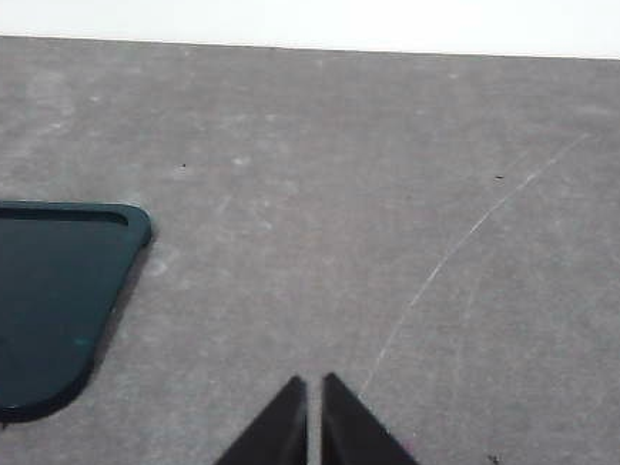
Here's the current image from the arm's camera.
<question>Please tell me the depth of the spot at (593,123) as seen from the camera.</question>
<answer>Estimated at 21.7 in.</answer>
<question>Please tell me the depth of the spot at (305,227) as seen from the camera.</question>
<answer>Estimated at 15.5 in.</answer>
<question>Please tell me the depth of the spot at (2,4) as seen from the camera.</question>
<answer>Estimated at 26.8 in.</answer>
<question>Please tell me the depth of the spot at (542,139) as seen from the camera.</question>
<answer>Estimated at 20.4 in.</answer>
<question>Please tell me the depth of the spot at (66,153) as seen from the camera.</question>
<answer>Estimated at 18.4 in.</answer>
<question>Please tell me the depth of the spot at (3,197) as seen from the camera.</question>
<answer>Estimated at 16.1 in.</answer>
